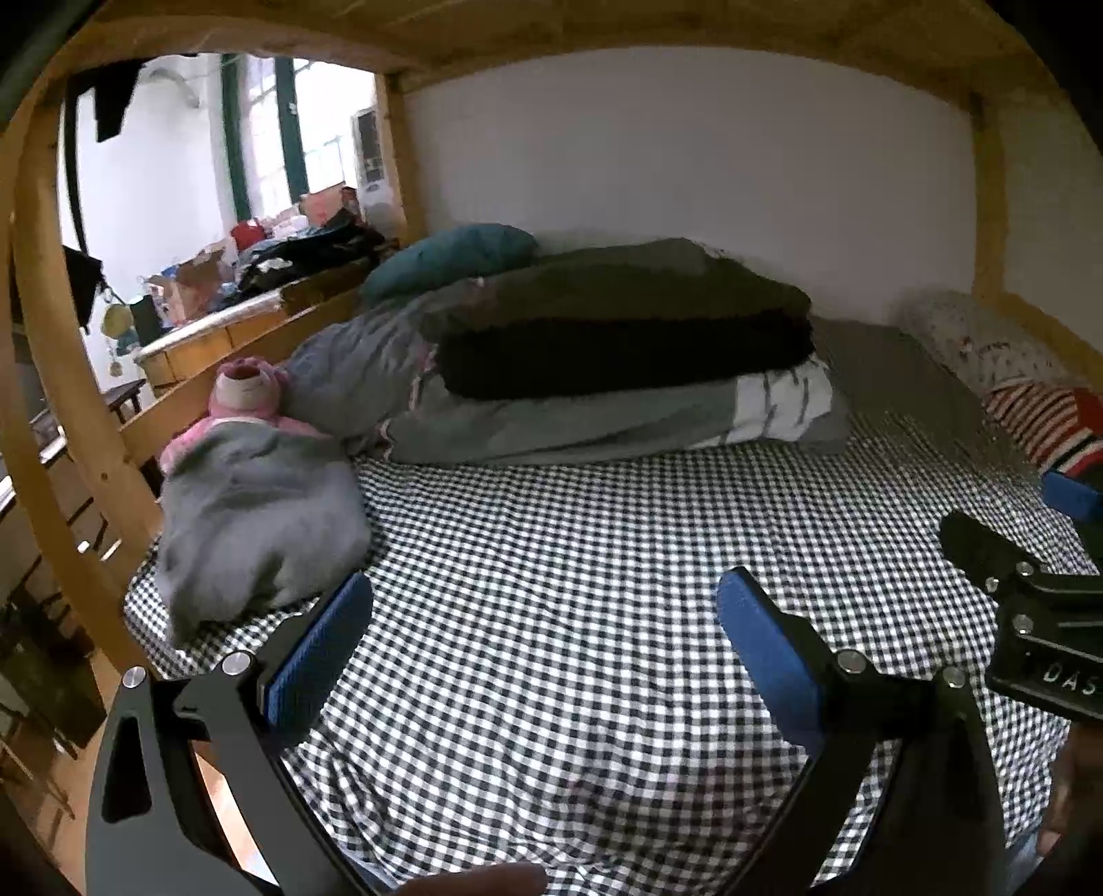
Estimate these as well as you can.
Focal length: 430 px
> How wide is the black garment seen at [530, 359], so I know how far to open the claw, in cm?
10.5
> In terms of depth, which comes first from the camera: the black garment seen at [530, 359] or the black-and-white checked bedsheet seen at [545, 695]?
black-and-white checked bedsheet
